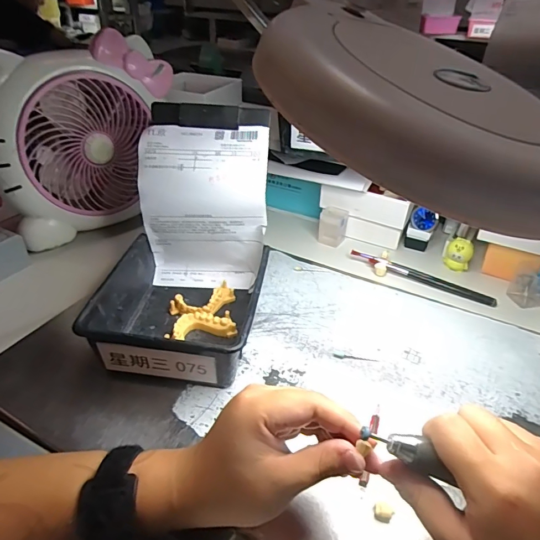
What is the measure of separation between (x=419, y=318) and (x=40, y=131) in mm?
543

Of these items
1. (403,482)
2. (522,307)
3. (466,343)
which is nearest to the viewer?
(403,482)

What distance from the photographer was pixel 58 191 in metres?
0.575

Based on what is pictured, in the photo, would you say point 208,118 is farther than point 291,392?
Yes

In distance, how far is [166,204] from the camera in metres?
0.483

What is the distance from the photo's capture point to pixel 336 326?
0.485 metres

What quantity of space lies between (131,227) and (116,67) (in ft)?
0.739

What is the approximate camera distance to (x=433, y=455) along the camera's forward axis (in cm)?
24.0

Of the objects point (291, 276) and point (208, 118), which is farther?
point (291, 276)

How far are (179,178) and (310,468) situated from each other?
0.342 m

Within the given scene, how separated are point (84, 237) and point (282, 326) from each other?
1.129 ft

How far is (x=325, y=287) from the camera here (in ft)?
1.787

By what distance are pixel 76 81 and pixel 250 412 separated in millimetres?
507

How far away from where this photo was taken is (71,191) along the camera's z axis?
0.585 meters

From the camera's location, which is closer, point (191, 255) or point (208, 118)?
point (208, 118)

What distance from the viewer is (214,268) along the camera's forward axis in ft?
1.751

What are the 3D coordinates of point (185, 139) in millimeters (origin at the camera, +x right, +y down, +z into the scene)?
(-99, -152, 476)

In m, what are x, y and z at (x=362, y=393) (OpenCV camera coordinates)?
(0.091, 0.121, 0.403)

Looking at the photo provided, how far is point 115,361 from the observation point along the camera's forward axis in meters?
0.399

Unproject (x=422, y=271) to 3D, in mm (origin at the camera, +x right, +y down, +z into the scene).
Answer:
(214, 3, 571)

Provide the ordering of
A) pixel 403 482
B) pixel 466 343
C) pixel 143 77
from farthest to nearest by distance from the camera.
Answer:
pixel 143 77 → pixel 466 343 → pixel 403 482

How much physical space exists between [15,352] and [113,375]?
0.129m

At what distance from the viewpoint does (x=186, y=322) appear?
458 millimetres
